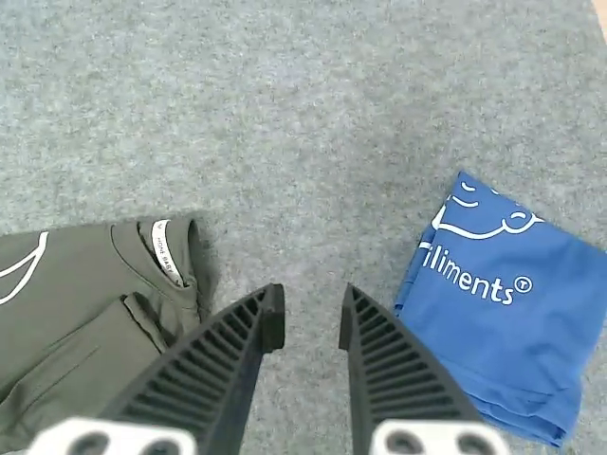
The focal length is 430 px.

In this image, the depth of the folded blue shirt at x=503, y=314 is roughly 0.329m.
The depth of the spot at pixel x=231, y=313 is 0.116m.
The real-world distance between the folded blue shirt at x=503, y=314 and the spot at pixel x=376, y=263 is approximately 0.103m.
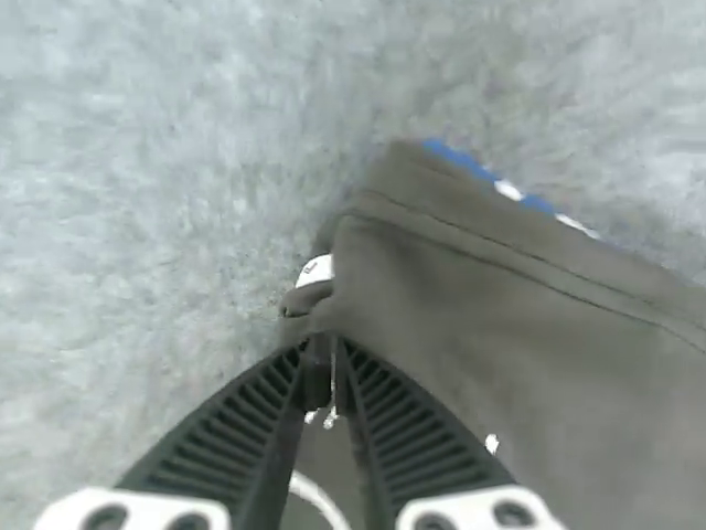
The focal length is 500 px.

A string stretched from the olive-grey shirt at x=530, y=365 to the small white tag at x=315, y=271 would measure 0.070m.
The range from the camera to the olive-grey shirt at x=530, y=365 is 0.150m.
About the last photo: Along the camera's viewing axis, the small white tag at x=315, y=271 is 0.144m out.
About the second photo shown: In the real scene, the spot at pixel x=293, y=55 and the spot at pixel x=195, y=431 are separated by 0.121m, point to point.
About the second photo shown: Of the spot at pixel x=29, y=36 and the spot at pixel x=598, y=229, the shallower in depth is the spot at pixel x=29, y=36.
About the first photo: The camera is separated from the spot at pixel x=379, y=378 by 0.094m.
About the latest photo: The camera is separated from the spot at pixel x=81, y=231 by 0.160m.
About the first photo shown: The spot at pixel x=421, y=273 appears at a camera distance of 0.322m.
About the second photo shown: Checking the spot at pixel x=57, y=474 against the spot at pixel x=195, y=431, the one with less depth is the spot at pixel x=195, y=431.
